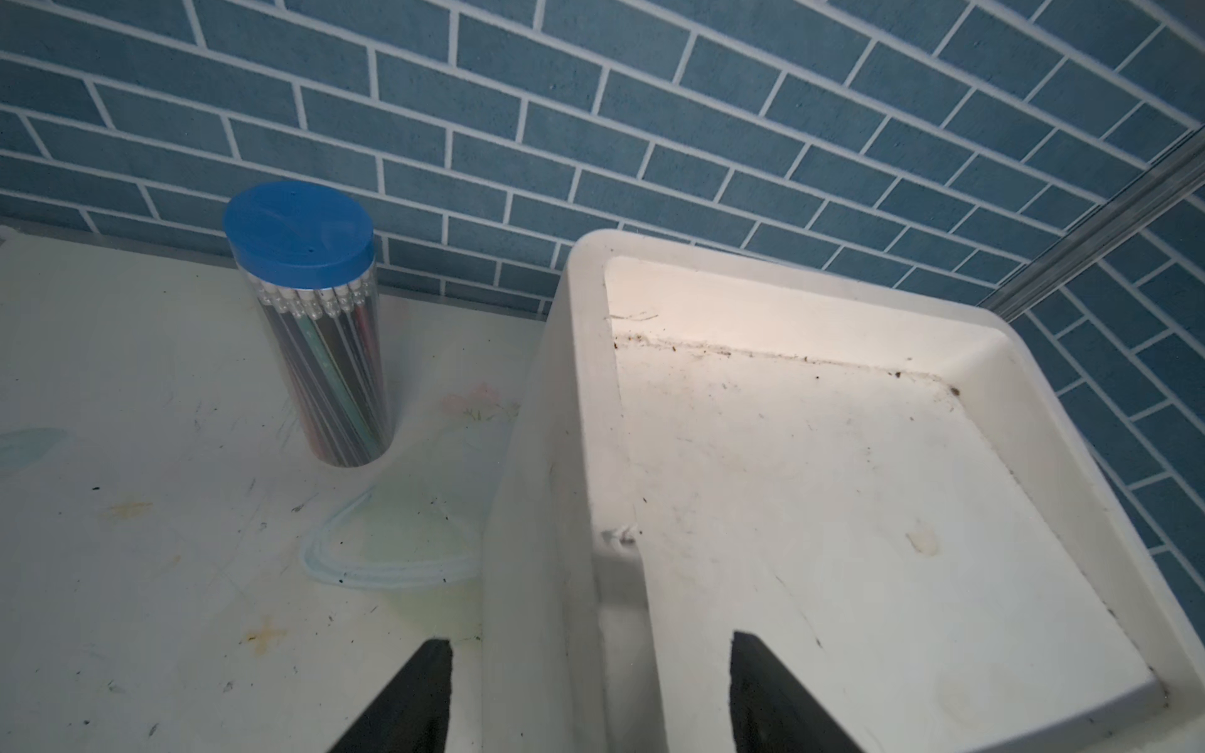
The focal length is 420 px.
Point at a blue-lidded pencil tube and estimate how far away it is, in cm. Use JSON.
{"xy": [299, 231], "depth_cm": 22.0}
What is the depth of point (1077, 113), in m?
0.41
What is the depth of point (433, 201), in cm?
42.9
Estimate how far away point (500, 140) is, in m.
0.39
